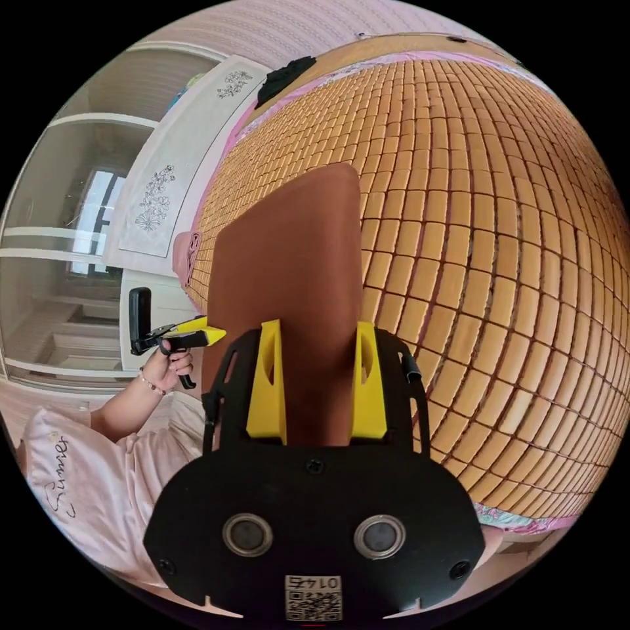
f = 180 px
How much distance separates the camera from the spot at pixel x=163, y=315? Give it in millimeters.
1214 mm

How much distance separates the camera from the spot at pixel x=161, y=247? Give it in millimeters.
904 mm

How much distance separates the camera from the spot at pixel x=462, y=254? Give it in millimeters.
143 mm

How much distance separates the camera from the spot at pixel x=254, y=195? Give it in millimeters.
397 mm

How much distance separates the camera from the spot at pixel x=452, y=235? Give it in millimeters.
148 mm

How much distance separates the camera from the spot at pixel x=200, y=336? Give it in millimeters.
214 mm

